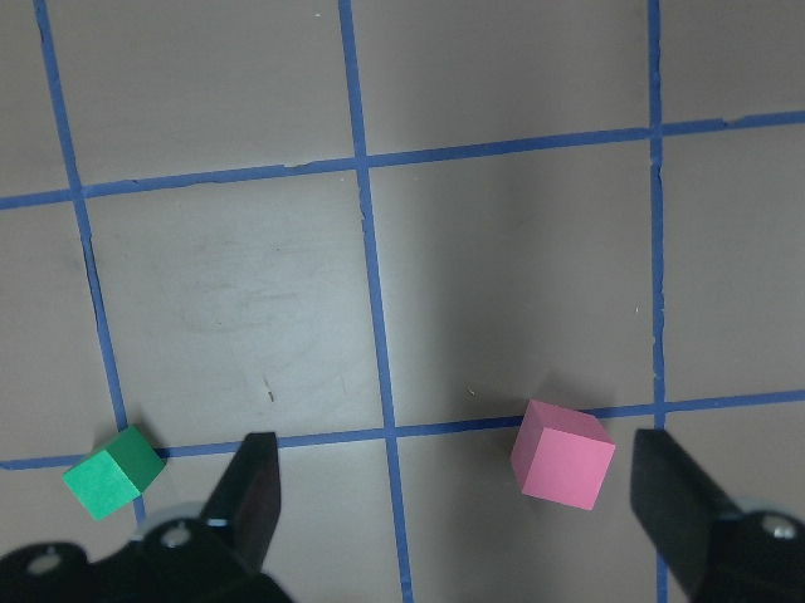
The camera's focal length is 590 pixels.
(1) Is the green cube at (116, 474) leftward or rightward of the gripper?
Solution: Left.
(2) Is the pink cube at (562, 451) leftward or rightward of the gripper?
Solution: Right.
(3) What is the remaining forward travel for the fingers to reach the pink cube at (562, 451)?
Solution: ~27.6 cm.
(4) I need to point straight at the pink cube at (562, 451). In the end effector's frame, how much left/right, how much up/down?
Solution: Right 9.9 cm and down 13.8 cm.
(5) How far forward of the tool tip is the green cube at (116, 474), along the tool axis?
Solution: ~28.1 cm.
